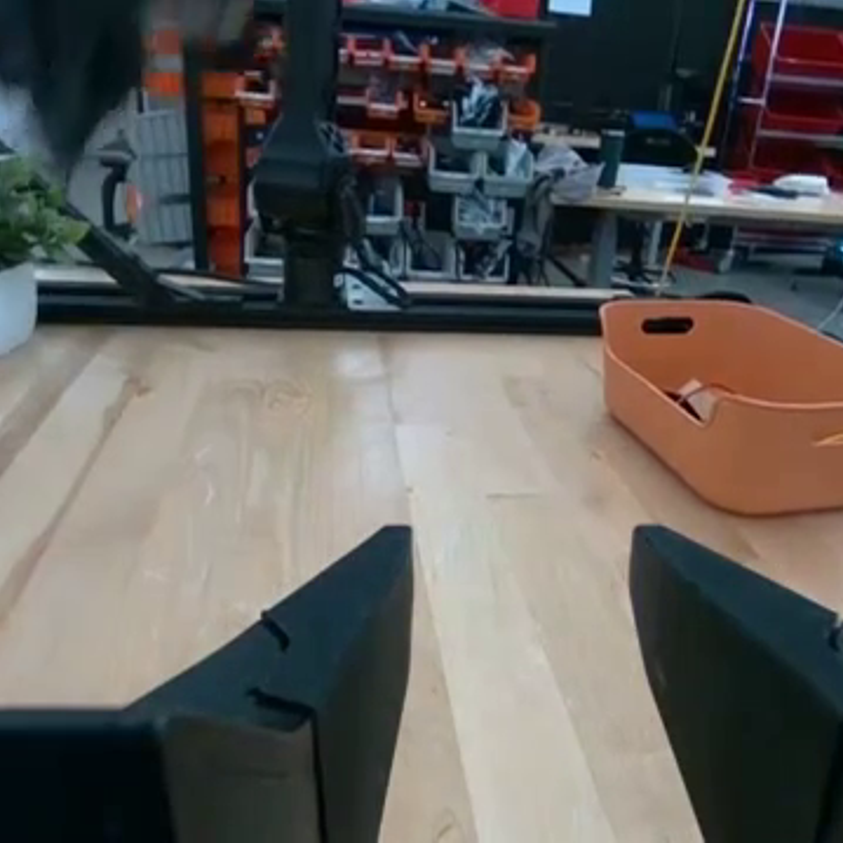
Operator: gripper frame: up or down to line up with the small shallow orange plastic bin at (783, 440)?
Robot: down
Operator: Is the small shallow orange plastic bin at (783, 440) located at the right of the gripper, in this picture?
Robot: yep
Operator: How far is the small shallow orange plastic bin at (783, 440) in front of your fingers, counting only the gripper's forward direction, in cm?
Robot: approximately 29.6 centimetres
